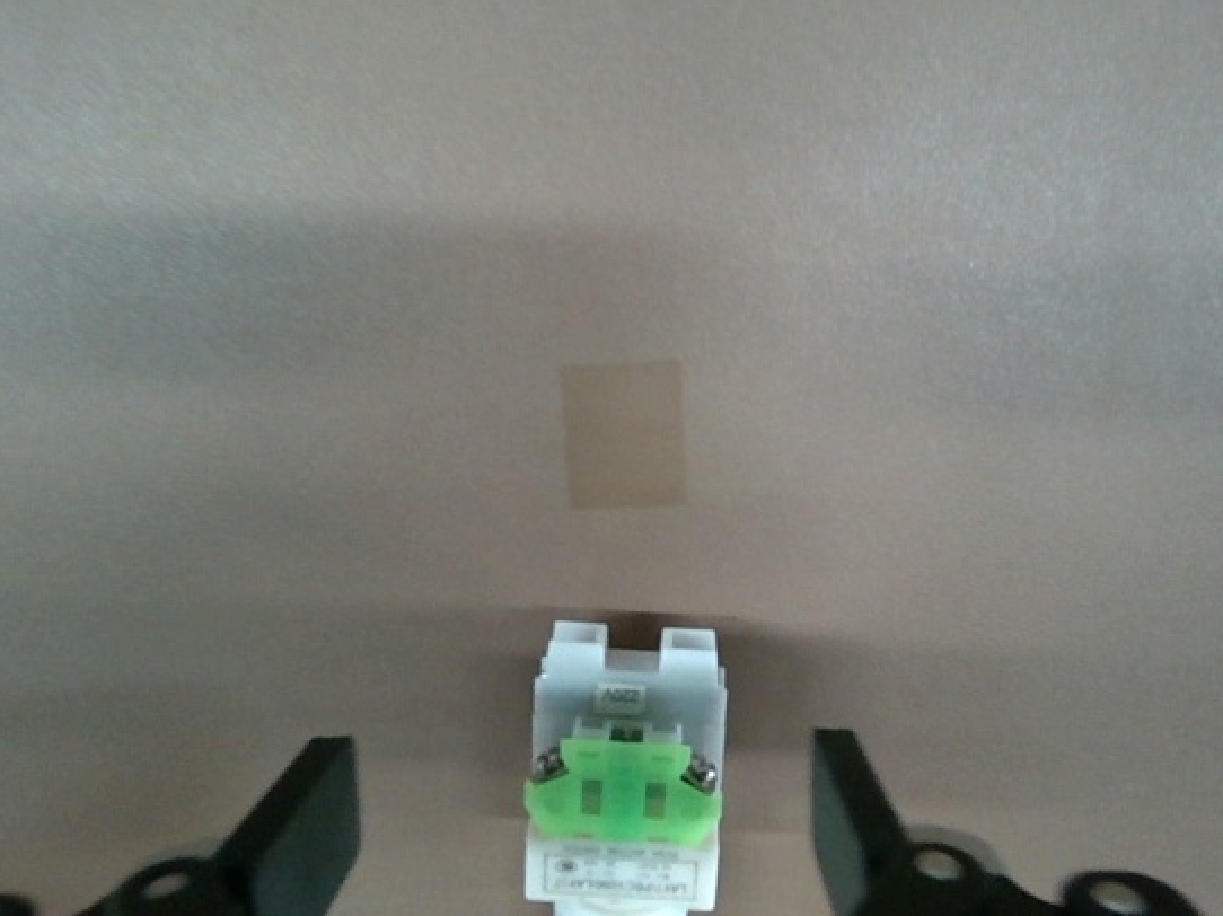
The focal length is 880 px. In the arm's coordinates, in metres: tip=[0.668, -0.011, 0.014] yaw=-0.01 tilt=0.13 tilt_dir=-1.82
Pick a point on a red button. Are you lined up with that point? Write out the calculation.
Red button: pixel (621, 806)
Spot straight below the gripper: (588, 762)
Gap right in the image ≈ 0.006 m
Gap up in the image ≈ -0.007 m
Image right, in the arm's axes = (cos(yaw), sin(yaw)) = (cos(-0.01), sin(-0.01)) = (1.000, -0.010)
Image up, in the arm's axes = (-sin(yaw), cos(yaw)) = (0.010, 1.000)
Move = gap right * image right + gap up * image up = 0.006 * (1.000, -0.010) + (-0.007) * (0.010, 1.000) = (0.006, -0.007) m
New position = tip + move = (0.668, -0.011) + (0.006, -0.007) = (0.674, -0.018) m
Distance to move = sqrt(0.006^2 + (-0.007)^2) = 0.009 m
Lined up (within 0.02 m)? 0.009 < 0.02, so yes
